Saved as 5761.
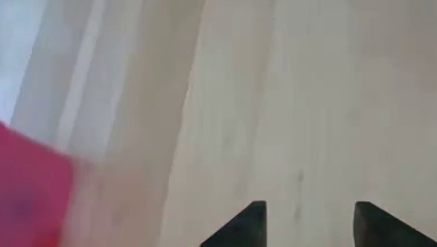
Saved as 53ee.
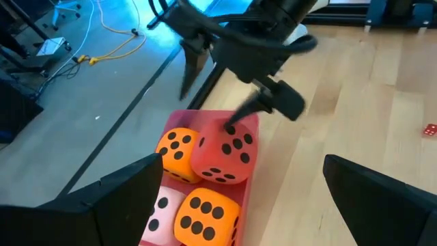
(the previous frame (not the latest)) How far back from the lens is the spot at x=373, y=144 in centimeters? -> 16.6 cm
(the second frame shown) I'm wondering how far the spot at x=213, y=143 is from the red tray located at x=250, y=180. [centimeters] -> 10.6 cm
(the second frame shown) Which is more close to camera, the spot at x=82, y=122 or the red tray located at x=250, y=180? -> the red tray located at x=250, y=180
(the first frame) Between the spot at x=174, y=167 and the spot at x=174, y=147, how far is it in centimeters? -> 1.2 cm
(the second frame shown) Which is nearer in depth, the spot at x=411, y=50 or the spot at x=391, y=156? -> the spot at x=391, y=156
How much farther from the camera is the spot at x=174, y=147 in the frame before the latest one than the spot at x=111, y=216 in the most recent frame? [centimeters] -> 15.1 cm
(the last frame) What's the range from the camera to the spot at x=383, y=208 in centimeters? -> 7.2 cm
